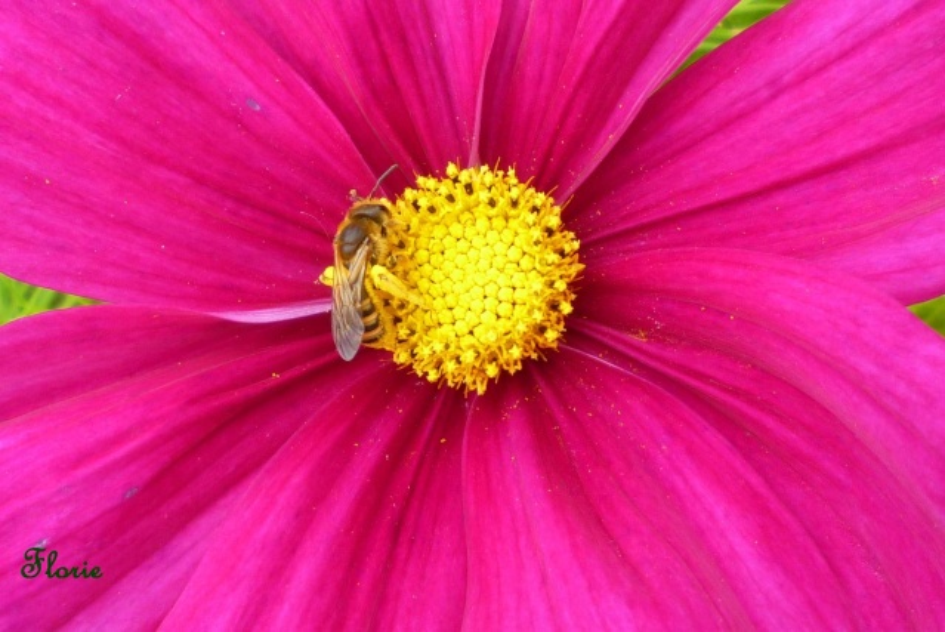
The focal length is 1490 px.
How much length does the bee at (357, 273) have? Roughly is fine.
12 mm
What width must the gripper clear to close on the flower disc floret at (478, 277)? Roughly is fine.
14 mm
How far apart, point to point, are the flower disc floret at (478, 277) and the bee at (357, 273)? Roughly is fine.
9 mm
